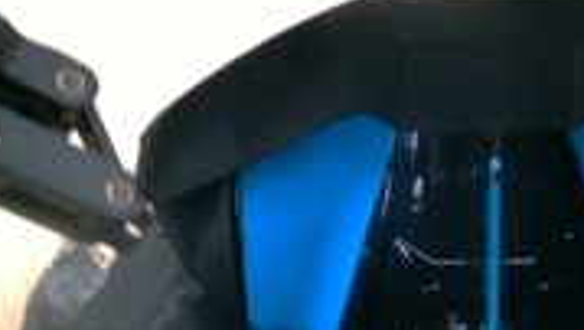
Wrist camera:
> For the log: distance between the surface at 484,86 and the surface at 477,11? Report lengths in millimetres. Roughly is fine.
~7 millimetres
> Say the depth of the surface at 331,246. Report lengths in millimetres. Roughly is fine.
~72 millimetres
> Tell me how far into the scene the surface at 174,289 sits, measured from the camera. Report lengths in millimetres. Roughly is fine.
~74 millimetres
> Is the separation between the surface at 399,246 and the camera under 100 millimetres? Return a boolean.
true
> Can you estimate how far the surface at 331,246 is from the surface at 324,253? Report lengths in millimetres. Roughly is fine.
~1 millimetre
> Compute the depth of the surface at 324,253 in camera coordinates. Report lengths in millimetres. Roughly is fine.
~72 millimetres
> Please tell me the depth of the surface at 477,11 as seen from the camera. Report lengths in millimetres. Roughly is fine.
~60 millimetres
